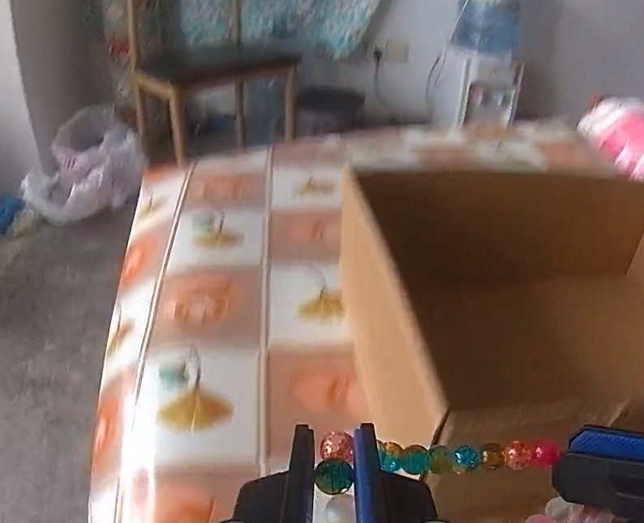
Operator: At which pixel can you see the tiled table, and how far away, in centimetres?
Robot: 202,322, 38 cm
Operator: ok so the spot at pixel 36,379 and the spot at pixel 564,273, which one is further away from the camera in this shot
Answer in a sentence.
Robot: Comparing the spot at pixel 36,379 with the spot at pixel 564,273, the object at greater depth is the spot at pixel 36,379.
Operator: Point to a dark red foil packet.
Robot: I don't see a dark red foil packet.
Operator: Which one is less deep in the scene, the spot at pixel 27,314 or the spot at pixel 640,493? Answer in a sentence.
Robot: Comparing the spot at pixel 27,314 with the spot at pixel 640,493, the nearer to the camera is the spot at pixel 640,493.
